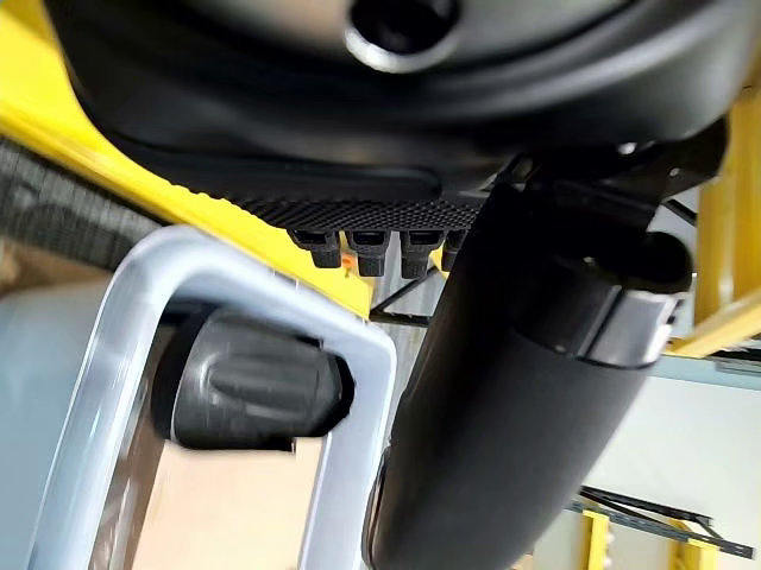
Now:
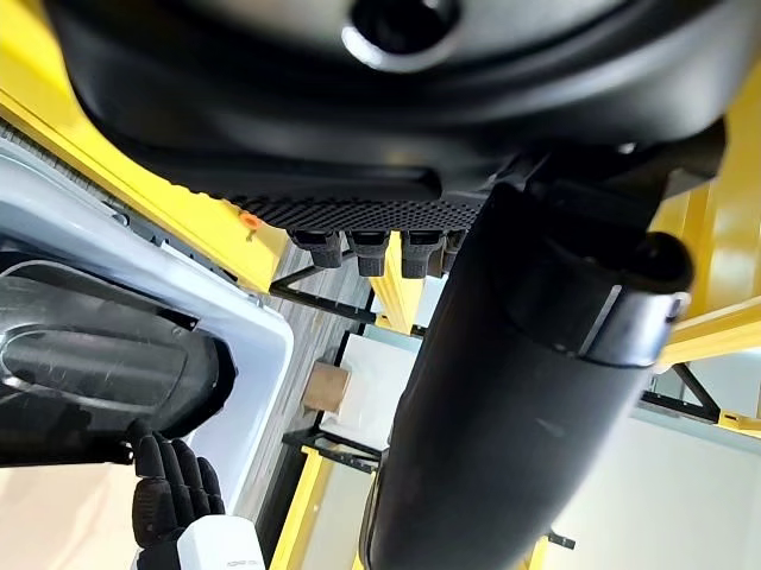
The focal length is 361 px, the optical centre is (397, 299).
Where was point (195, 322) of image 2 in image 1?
[320, 343]
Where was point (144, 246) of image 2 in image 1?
[282, 289]
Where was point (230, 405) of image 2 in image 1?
[354, 412]
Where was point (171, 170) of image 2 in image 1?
on the gripper
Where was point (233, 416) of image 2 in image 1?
[359, 420]
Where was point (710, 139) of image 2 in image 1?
on the gripper
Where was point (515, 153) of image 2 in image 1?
on the gripper
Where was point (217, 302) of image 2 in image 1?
[333, 324]
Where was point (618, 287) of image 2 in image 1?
on the gripper
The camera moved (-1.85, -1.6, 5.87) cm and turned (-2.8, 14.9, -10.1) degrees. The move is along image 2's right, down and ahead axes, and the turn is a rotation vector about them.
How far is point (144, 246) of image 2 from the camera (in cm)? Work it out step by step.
Same point in image 1: (282, 289)
Lens distortion: small
With the camera's turn undone = (282, 289) rotated by (2.8, -14.9, 10.1) degrees = (172, 237)
Shift in x = 172 - 144 = 28 px
Pixels from centre = 172 - 397 = -225 px
Depth = (focal length × move right - pixels from centre × move ahead) / shift = (361 × (-1.85) - (-225) × 5.87) / 28 = (-667.85 - (-1320.75)) / 28 = 652.9 / 28 = 23.3 cm
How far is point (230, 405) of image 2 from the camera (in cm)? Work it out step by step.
Same point in image 1: (354, 412)
Lens distortion: small
With the camera's turn undone = (354, 412) rotated by (2.8, -14.9, 10.1) degrees = (236, 382)
Shift in y = 382 - 405 = -23 px
Pixels from centre = 382 - 299 = 83 px
Depth = (focal length × move down - pixels from centre × move ahead) / shift = (361 × (-1.6) - 83 × 5.87) / (-23) = (-577.6 - 487.21) / (-23) = -1064.81 / (-23) = 46.3 cm
